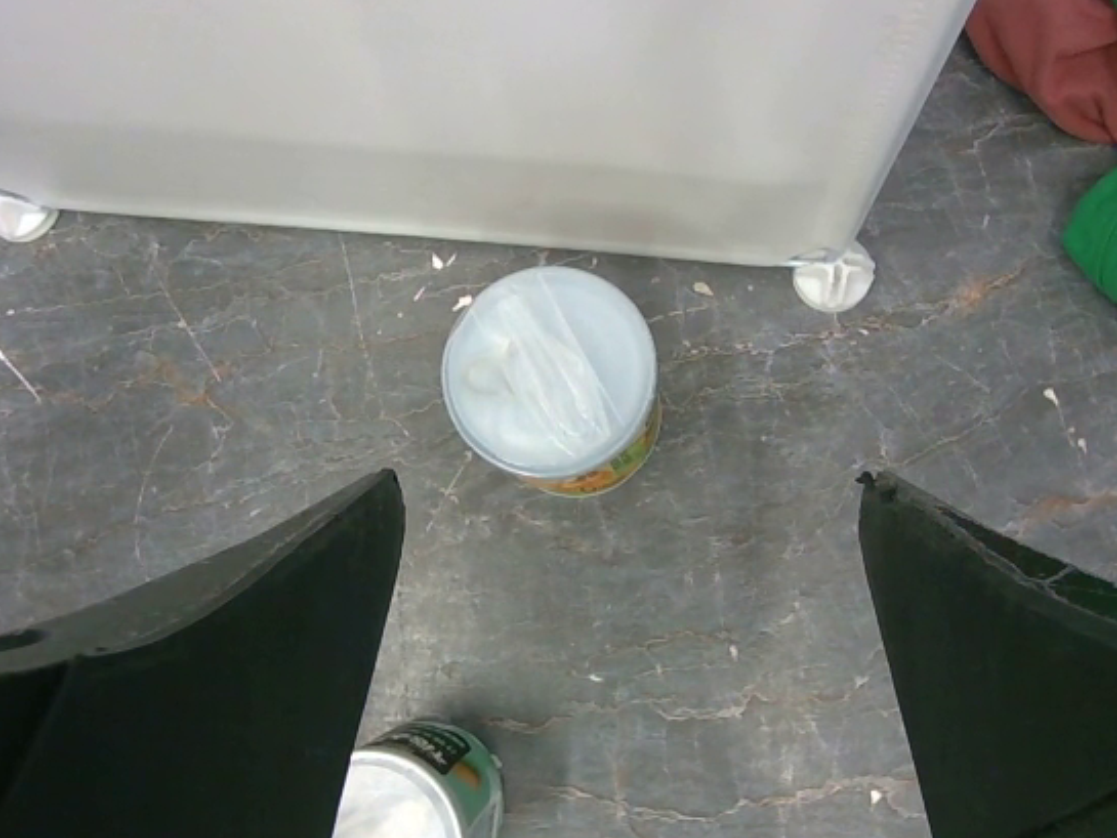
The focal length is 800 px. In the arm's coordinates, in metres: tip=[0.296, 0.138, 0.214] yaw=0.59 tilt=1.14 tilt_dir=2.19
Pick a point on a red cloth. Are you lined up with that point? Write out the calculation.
Red cloth: pixel (1044, 27)
Going straight down, the gripper lands at: (665, 562)
Offset right in the image: about 0.169 m
Offset up in the image: about 0.222 m
Image right, in the arm's axes = (cos(yaw), sin(yaw)) = (cos(0.59), sin(0.59)) = (0.831, 0.556)
Image up, in the arm's axes = (-sin(yaw), cos(yaw)) = (-0.556, 0.831)
Move = offset right * image right + offset up * image up = 0.169 * (0.831, 0.556) + 0.222 * (-0.556, 0.831) = (0.017, 0.278) m
New position = tip + move = (0.296, 0.138) + (0.017, 0.278) = (0.313, 0.416) m
Length of the move = sqrt(0.017^2 + 0.278^2) = 0.279 m
Lined up (within 0.02 m)? 0.279 >= 0.02, so no
